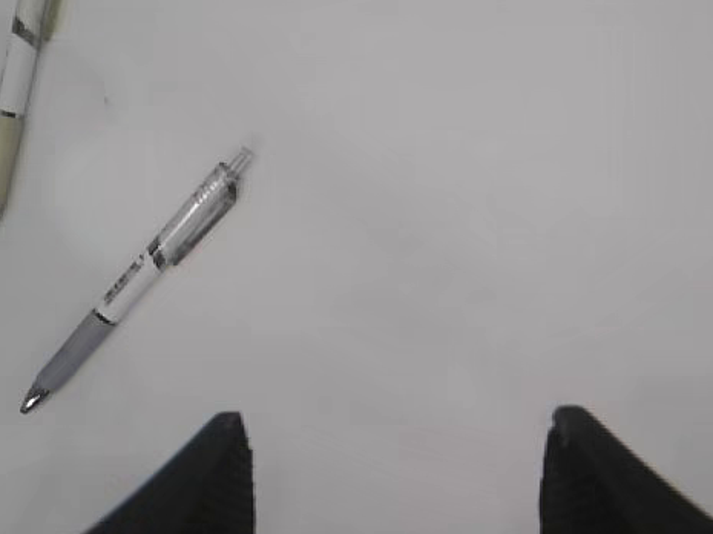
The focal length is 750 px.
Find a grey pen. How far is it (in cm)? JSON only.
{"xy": [138, 280], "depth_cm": 32.7}
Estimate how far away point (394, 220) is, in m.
0.338
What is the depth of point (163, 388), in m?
0.338
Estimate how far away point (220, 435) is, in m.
0.106
